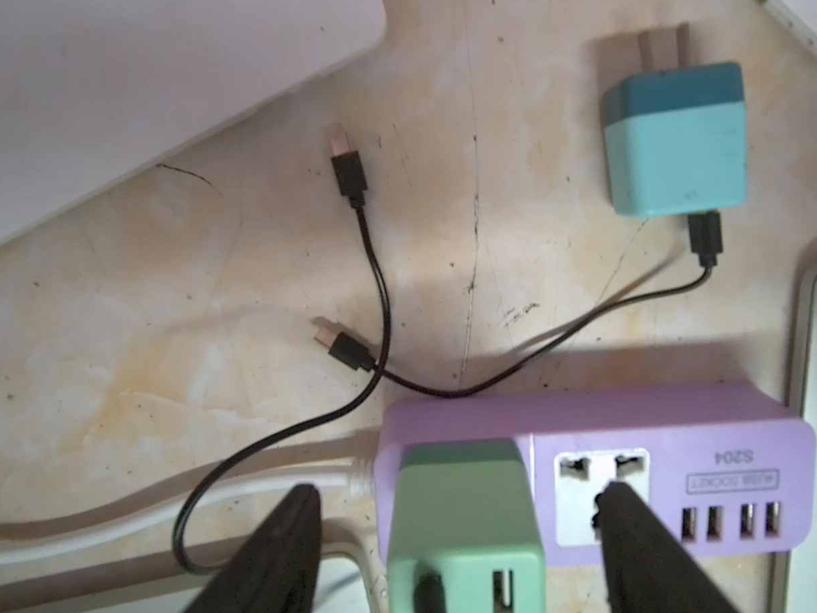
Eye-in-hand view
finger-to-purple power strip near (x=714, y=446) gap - 11.2 centimetres
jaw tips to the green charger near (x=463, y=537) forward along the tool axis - 0.9 centimetres
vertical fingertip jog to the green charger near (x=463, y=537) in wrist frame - 2.3 centimetres down
